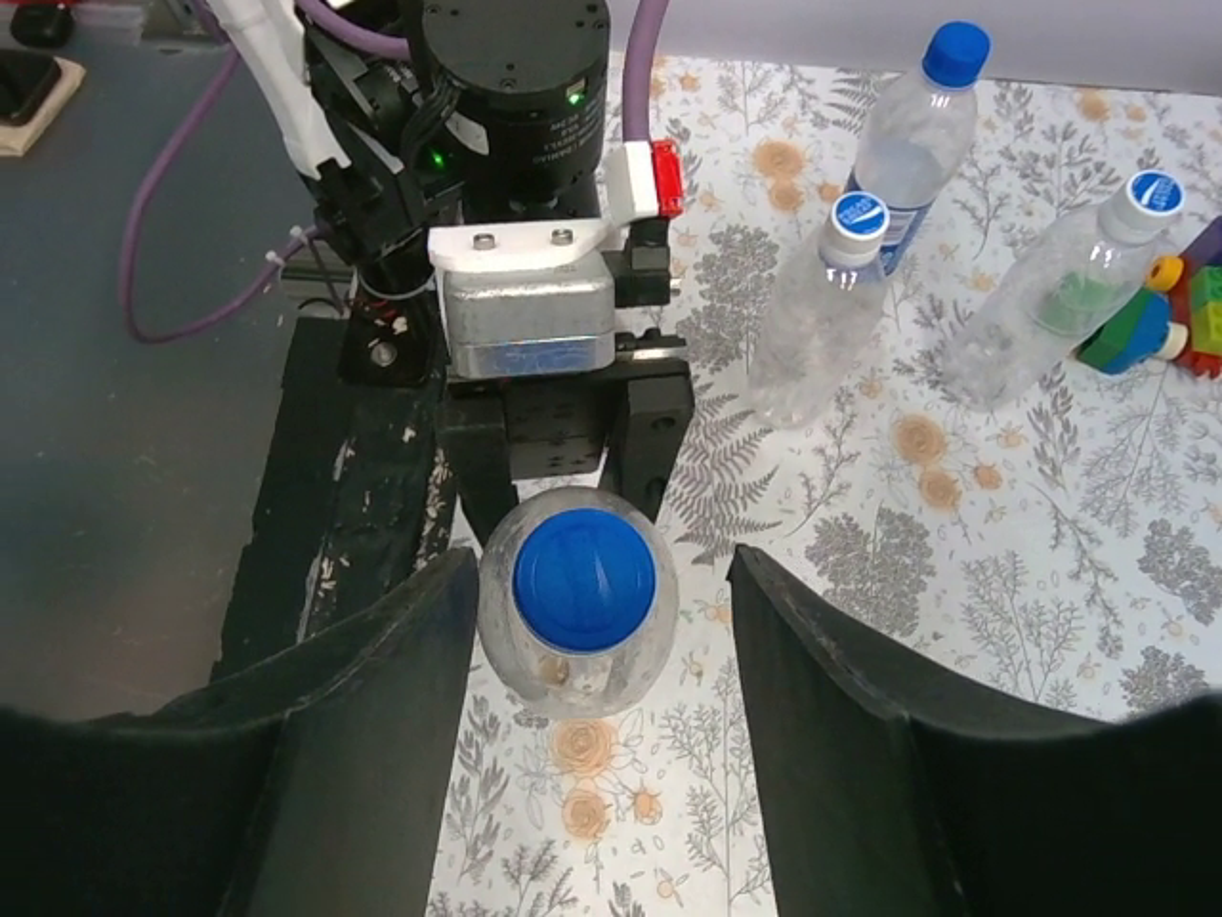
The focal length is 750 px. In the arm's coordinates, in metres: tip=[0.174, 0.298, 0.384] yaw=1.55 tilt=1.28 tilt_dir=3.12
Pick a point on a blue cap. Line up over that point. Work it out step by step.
Blue cap: at (583, 572)
Going straight down, the gripper lands at: (604, 566)
Error right in the image ~ -0.005 m
Error up in the image ~ -0.001 m
Image right, in the arm's axes = (cos(yaw), sin(yaw)) = (cos(1.55), sin(1.55)) = (0.021, 1.000)
Image up, in the arm's axes = (-sin(yaw), cos(yaw)) = (-1.000, 0.021)
Move = error right * image right + error up * image up = -0.005 * (0.021, 1.000) + (-0.001) * (-1.000, 0.021) = (0.001, -0.005) m
New position = tip + move = (0.174, 0.298) + (0.001, -0.005) = (0.175, 0.293) m
Length of the move = sqrt(0.001**2 + (-0.005)**2) = 0.005 m
Lined up to begin with (within 0.02 m)? 0.005 < 0.02, so yes
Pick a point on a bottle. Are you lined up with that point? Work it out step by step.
Bottle: at (919, 128)
Going straight down, the gripper lands at: (604, 566)
Error right in the image ~ 0.177 m
Error up in the image ~ 0.303 m
Image right, in the arm's axes = (cos(yaw), sin(yaw)) = (cos(1.55), sin(1.55)) = (0.021, 1.000)
Image up, in the arm's axes = (-sin(yaw), cos(yaw)) = (-1.000, 0.021)
Move = error right * image right + error up * image up = 0.177 * (0.021, 1.000) + 0.303 * (-1.000, 0.021) = (-0.299, 0.183) m
New position = tip + move = (0.174, 0.298) + (-0.299, 0.183) = (-0.125, 0.481) m
Length of the move = sqrt((-0.299)**2 + 0.183**2) = 0.351 m
Lined up (within 0.02 m)? 0.351 >= 0.02, so no
